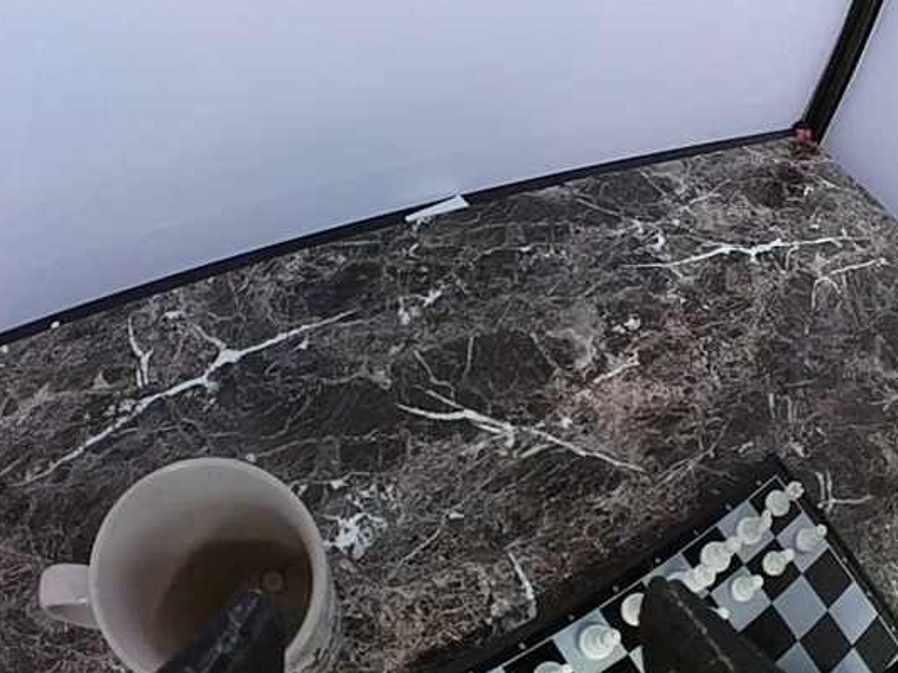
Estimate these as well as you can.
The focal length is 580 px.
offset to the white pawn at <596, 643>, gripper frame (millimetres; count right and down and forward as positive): [76, 185, 113]
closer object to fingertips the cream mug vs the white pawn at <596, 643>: cream mug
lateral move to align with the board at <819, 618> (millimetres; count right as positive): 228
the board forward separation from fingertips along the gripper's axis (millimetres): 114
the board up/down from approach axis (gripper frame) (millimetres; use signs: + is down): 199
